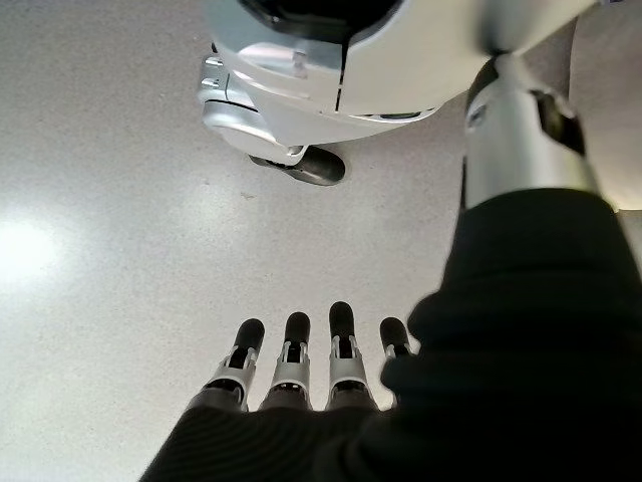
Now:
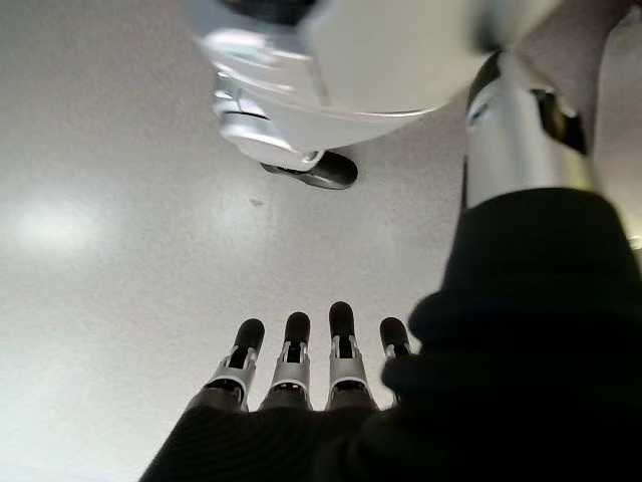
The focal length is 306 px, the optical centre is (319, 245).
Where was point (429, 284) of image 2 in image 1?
[419, 266]
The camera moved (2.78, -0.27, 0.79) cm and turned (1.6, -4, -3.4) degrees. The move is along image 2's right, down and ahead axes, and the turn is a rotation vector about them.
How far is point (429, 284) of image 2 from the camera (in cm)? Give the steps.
Same point in image 1: (419, 266)
Lens distortion: small
Corrected for the turn = (419, 266) rotated by (-1.6, 4, 3.4) degrees = (442, 282)
Shift in x = 442 - 429 = 13 px
Pixels from centre = 442 - 319 = 123 px
Depth = (focal length * move right - pixels from centre * move ahead) / shift = (306 * 2.78 - 123 * 0.79) / 13 = (850.68 - 97.17) / 13 = 753.51 / 13 = 58.0 cm
